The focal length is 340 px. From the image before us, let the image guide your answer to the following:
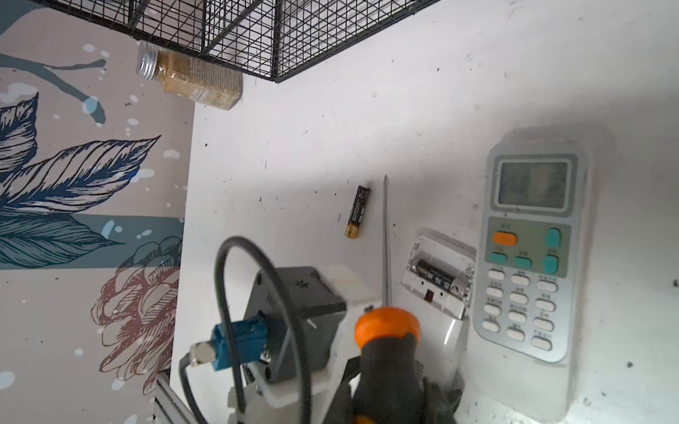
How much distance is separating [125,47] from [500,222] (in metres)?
0.712

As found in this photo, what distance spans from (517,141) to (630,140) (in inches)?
2.21

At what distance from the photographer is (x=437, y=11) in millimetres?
244

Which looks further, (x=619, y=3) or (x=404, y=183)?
(x=404, y=183)

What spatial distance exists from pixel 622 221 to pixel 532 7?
0.422 feet

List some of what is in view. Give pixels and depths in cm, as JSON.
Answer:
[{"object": "screwdriver", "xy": [386, 327], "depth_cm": 9.5}]

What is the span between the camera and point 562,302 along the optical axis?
0.504ft

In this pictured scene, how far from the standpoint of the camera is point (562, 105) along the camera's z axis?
6.78 inches

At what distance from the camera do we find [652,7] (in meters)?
0.142

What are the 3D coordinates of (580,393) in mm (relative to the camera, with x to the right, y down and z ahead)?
(122, 87, 159)

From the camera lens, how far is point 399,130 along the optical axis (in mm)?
265

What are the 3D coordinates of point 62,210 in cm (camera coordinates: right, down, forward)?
(-43.2, -0.4, 61.3)

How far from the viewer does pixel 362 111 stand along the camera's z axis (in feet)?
0.991

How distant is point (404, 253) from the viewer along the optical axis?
25.1 centimetres

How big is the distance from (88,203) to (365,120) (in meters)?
0.550

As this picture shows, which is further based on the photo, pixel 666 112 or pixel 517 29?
pixel 517 29

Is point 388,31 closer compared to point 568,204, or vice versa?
point 568,204

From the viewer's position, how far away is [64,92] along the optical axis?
0.608m
